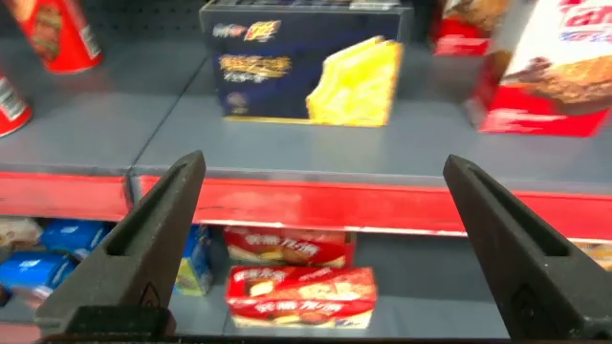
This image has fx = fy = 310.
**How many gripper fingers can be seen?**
Two fingers

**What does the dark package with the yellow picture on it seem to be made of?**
It seems to be made of cardboard.

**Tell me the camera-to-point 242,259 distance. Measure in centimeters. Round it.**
66 centimetres

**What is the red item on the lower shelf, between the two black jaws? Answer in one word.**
Package

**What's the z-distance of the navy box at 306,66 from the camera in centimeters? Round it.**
27 centimetres

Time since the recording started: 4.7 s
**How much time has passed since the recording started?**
4.7 s have passed since the recording started.

